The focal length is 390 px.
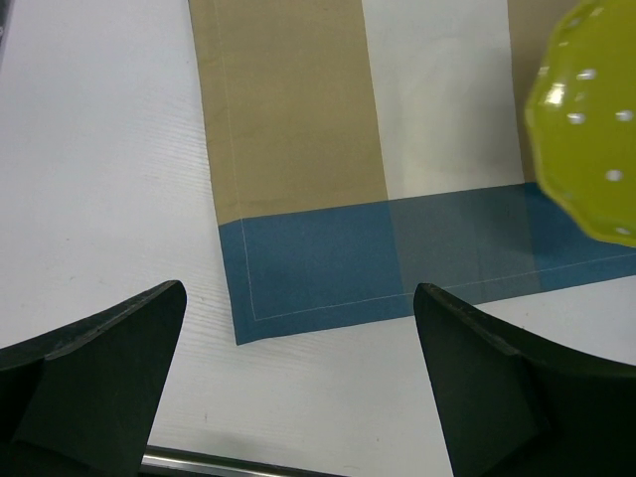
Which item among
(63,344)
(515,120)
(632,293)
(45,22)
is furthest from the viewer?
(632,293)

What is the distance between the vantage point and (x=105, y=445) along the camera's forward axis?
93mm

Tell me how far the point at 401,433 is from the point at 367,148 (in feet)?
0.901

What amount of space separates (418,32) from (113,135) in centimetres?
28.4

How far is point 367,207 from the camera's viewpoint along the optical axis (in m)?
0.355

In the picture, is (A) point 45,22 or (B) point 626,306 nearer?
(A) point 45,22

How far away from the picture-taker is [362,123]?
34.9 centimetres

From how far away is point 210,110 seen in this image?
0.331 meters

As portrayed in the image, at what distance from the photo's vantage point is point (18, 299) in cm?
32.5

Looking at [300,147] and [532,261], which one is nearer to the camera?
[300,147]

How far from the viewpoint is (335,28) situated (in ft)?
1.115

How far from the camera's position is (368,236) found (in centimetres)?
35.7

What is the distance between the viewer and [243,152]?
0.337m

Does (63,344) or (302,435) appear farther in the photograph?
(302,435)

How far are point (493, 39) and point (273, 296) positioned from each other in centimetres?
31.4

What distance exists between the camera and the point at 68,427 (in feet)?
0.260

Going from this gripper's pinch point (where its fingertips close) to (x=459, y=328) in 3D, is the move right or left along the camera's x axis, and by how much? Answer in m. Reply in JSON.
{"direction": "right", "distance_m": 0.045}

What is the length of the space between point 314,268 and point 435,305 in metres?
0.231

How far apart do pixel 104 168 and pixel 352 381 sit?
0.953ft

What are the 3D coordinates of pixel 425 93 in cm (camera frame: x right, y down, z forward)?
(10.2, -13.8, 35.4)

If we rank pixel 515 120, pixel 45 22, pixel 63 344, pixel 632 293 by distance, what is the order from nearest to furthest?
1. pixel 63 344
2. pixel 45 22
3. pixel 515 120
4. pixel 632 293

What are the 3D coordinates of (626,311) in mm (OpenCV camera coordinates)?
(323, 69, 396)

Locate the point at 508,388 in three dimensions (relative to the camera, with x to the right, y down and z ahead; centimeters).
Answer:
(4.0, 2.9, 7.9)

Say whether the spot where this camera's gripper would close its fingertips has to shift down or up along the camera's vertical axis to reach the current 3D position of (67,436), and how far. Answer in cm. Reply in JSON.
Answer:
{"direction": "down", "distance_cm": 2.3}

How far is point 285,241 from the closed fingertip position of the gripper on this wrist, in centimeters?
20.0

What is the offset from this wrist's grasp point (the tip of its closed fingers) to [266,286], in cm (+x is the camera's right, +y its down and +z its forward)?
(-3.7, 2.0, 19.9)

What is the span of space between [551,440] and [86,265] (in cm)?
35.4
